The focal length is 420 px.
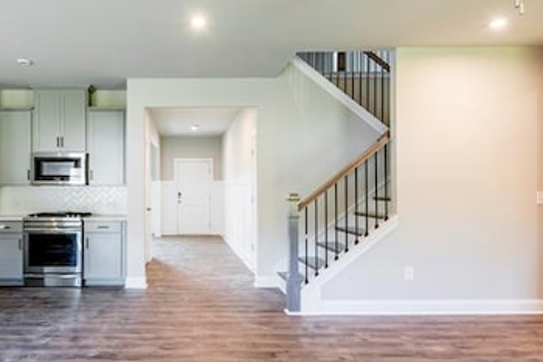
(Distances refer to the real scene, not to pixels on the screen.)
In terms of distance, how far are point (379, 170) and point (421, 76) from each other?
133cm

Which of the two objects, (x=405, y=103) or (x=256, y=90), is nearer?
(x=405, y=103)

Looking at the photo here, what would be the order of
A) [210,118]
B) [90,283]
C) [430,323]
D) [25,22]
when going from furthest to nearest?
[210,118], [90,283], [430,323], [25,22]

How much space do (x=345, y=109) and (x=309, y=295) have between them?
242 cm

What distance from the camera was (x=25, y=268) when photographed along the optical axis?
4.74 m

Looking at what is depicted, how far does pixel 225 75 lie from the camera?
5050 millimetres

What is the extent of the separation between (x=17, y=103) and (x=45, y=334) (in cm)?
343

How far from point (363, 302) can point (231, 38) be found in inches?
111

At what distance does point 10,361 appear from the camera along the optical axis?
2.71 meters

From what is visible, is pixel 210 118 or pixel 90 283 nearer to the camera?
pixel 90 283

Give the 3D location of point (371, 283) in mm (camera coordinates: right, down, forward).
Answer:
(944, 1018, 4380)

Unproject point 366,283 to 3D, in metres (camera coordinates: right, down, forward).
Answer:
(0.90, 1.02, 4.37)

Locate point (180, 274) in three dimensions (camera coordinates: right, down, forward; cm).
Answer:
(-131, 133, 585)

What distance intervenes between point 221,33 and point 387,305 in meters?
3.03

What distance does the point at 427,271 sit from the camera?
14.7 ft

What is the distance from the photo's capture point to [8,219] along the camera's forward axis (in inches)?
185

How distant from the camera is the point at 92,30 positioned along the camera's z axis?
3409mm

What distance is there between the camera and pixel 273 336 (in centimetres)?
357

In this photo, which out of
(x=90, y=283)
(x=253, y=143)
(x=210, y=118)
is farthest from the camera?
(x=210, y=118)

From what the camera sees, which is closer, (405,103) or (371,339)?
(371,339)

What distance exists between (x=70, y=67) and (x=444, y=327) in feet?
14.9

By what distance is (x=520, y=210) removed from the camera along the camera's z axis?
4646 millimetres

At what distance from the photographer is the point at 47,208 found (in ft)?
17.5
